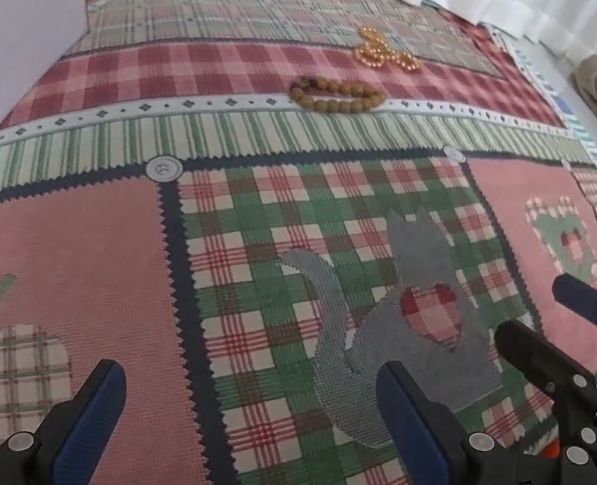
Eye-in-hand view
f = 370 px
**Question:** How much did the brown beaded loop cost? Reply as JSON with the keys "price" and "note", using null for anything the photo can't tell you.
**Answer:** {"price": null, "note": "The photo doesn't show what it cost."}

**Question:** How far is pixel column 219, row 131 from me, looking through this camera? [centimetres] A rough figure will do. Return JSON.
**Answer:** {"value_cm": 25}

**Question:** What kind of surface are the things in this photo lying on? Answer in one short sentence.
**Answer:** They are lying on a patchwork-style cloth with plaid, striped and pink sections and a grey cat design.

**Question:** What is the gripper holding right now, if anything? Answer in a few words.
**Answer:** Nothing; it's empty.

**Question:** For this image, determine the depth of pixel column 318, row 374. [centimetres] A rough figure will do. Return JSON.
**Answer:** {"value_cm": 18}

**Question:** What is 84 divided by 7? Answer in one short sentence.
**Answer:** 84 divided by 7 is 12.

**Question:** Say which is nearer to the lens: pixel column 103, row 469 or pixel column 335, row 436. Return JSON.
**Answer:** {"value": "pixel column 103, row 469"}

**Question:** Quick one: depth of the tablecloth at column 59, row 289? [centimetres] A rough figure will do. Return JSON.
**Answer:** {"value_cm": 17}

